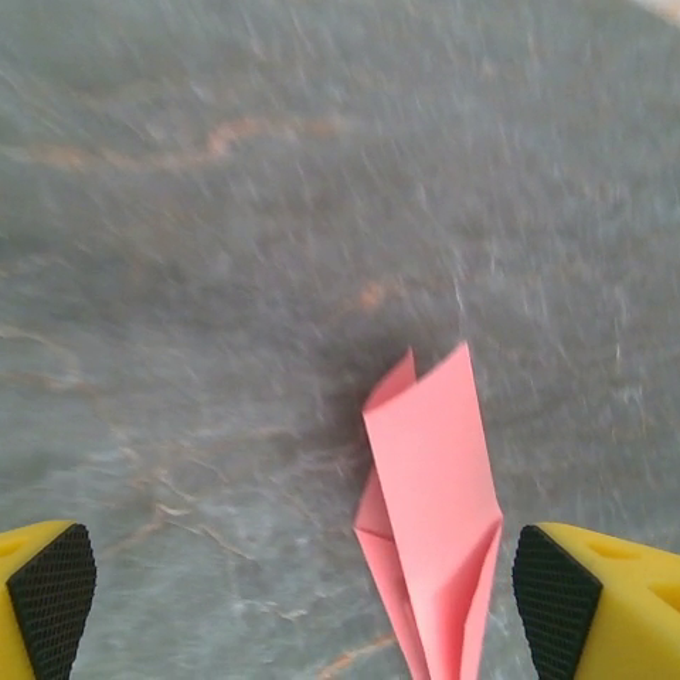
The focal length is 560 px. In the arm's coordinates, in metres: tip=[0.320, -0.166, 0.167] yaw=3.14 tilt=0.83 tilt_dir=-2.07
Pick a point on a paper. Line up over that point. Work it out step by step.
Paper: at (427, 527)
Spot straight below the gripper: (135, 514)
Offset right in the picture ≈ 0.129 m
Offset up in the picture ≈ -0.009 m
Picture right, in the arm's axes = (cos(yaw), sin(yaw)) = (cos(3.14), sin(3.14)) = (-1.000, 0.002)
Picture up, in the arm's axes = (-sin(yaw), cos(yaw)) = (-0.002, -1.000)
Move = offset right × picture right + offset up × picture up = 0.129 × (-1.000, 0.002) + (-0.009) × (-0.002, -1.000) = (-0.129, 0.009) m
Goal = tip + move = (0.320, -0.166) + (-0.129, 0.009) = (0.191, -0.157) m
Length of the move = √((-0.129)² + 0.009²) = 0.129 m
Lined up to begin with (within 0.02 m)? 0.129 ≥ 0.02, so no
